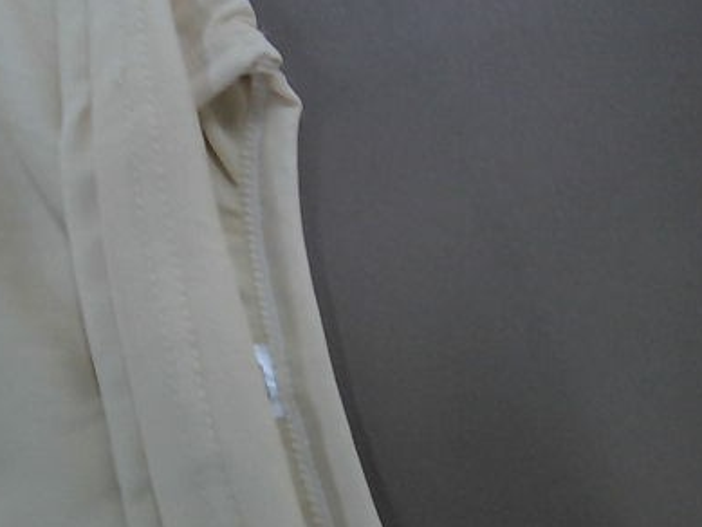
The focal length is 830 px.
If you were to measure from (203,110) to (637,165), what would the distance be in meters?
0.115

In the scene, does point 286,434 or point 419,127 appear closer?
point 286,434

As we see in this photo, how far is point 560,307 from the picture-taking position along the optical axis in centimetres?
21.8

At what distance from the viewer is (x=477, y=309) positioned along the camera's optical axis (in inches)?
8.60

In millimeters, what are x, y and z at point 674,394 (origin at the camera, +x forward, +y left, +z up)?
(212, -78, -32)

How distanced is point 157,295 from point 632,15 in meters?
0.149

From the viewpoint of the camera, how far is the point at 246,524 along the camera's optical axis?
0.175 m

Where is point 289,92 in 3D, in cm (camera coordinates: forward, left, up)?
(22.5, 1.7, 4.6)

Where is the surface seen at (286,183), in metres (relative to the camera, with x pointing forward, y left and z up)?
(0.221, 0.017, 0.021)

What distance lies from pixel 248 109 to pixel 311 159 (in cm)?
2.2

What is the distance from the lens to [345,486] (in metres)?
0.204

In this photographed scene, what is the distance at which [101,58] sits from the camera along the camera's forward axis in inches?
8.53

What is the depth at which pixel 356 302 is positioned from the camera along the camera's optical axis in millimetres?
220

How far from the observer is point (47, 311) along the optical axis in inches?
8.56

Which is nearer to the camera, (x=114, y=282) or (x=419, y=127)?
(x=114, y=282)

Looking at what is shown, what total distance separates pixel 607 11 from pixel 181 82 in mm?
118

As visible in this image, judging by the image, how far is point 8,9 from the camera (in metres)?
0.234

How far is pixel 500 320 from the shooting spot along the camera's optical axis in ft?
0.714

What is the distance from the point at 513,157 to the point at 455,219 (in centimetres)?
2.3

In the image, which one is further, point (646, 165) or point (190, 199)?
point (646, 165)

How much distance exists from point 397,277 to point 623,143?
6.9 centimetres
